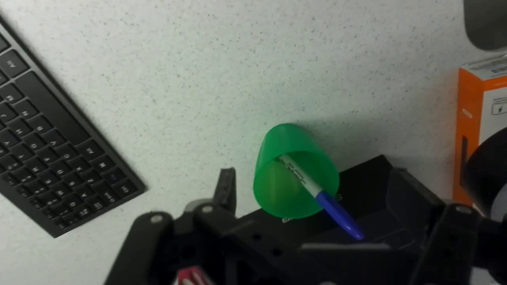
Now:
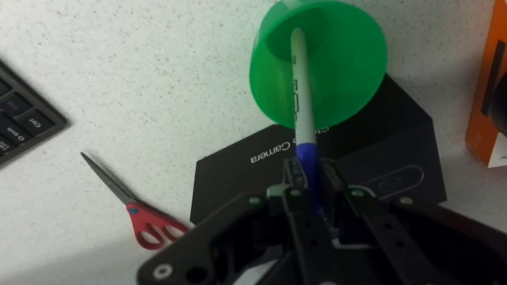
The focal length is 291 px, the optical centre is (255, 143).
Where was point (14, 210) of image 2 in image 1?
[85, 257]
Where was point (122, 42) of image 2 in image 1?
[195, 134]
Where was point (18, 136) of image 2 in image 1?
[110, 198]
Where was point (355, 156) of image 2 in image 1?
[363, 219]
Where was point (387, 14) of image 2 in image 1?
[381, 117]
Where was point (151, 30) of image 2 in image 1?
[217, 127]
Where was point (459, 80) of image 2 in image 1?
[440, 159]
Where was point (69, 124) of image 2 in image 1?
[147, 189]
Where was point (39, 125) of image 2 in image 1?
[127, 190]
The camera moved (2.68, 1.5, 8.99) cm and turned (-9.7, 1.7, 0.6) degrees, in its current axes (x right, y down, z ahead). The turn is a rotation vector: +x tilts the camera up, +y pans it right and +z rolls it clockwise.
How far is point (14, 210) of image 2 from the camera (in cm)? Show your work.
Match in image 1: (85, 257)
Lens distortion: small
Without the rotation = (85, 257) rotated by (9.7, -1.7, -0.6) degrees = (83, 206)
Shift in x = 83 - 14 = 69 px
Pixels from centre = 83 - 255 = -172 px
Depth = (focal length · move right - pixels from centre · move ahead) / shift = (291 · 2.68 - (-172) · 8.99) / 69 = (779.88 - (-1546.28)) / 69 = 2326.16 / 69 = 33.7 cm
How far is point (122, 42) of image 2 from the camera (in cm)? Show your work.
Match in image 1: (195, 134)
Lens distortion: small
Without the rotation = (195, 134) rotated by (9.7, -1.7, -0.6) degrees = (184, 84)
Shift in x = 184 - 122 = 62 px
Pixels from centre = 184 - 255 = -71 px
Depth = (focal length · move right - pixels from centre · move ahead) / shift = (291 · 2.68 - (-71) · 8.99) / 62 = (779.88 - (-638.29)) / 62 = 1418.17 / 62 = 22.9 cm
